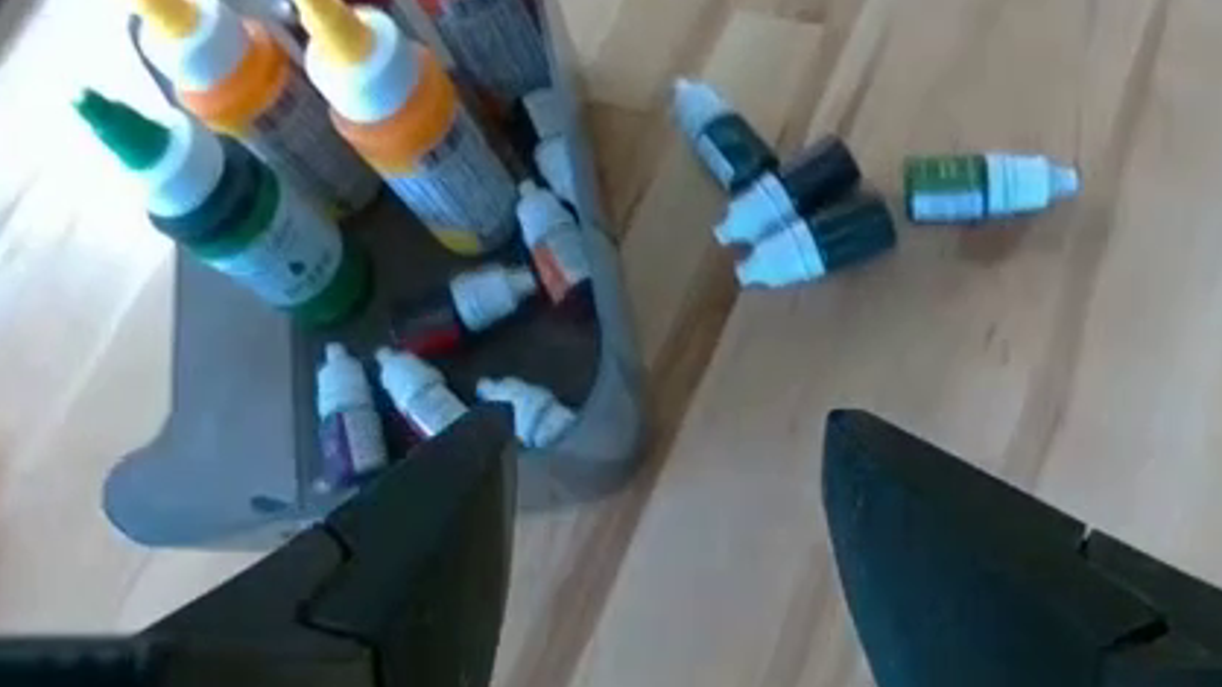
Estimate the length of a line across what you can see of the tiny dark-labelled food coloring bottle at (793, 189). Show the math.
Real size ≈ 4.7 cm
Edge pixels: (718, 233), (852, 156)
Size in pixels = √((852 − 718)² + (233 − 156)²) = 155 px
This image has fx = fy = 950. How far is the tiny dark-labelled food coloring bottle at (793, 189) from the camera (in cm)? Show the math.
Distance from the camera = focal length × real size ÷ size in pixels = 950 × 4.7 ÷ 155 = 28.8 cm
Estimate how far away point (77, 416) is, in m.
0.355
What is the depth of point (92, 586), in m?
0.325
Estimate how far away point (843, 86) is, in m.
0.319
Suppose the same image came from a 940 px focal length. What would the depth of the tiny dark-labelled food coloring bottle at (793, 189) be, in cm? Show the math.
Distance from the camera = focal length × real size ÷ size in pixels = 940 × 4.7 ÷ 155 = 28.5 cm
